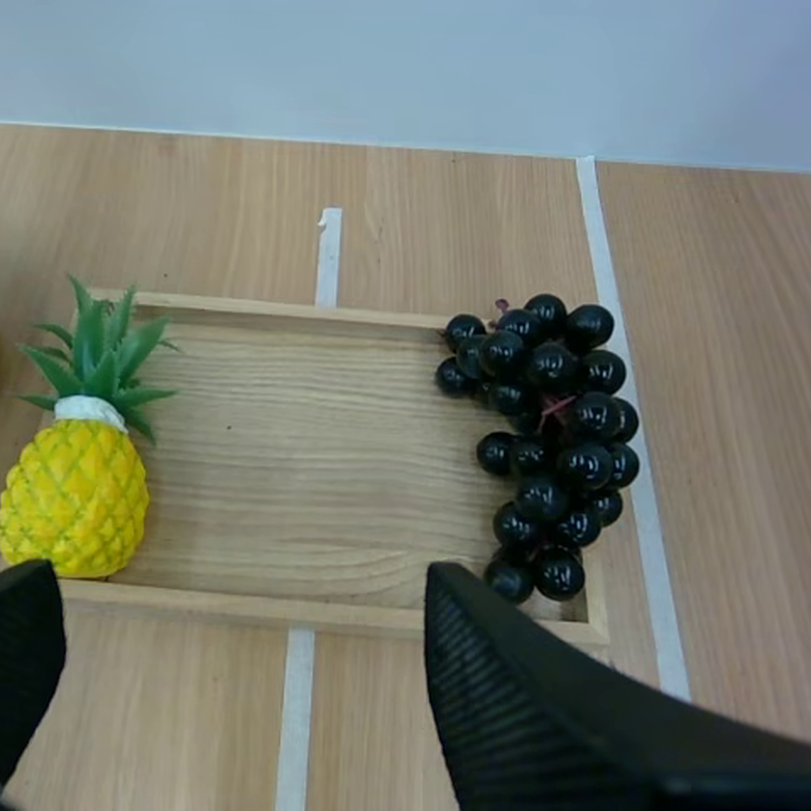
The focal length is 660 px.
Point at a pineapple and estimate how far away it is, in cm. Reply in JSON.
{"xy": [73, 499], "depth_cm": 25.2}
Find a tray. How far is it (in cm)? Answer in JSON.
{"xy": [315, 473], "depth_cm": 32.0}
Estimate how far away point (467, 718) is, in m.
0.091
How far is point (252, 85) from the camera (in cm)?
40.2
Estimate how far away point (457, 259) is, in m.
0.392
